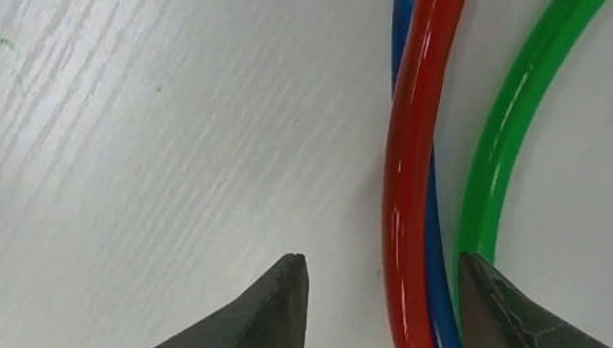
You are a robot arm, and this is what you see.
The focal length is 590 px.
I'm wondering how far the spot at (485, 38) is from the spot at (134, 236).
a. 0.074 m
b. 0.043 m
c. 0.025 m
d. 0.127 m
d.
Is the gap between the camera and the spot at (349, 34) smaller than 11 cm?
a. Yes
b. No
b.
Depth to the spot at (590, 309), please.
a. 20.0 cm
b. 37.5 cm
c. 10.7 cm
a.
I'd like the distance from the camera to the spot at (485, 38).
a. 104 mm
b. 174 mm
b.
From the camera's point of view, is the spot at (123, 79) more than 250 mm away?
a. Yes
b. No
b.
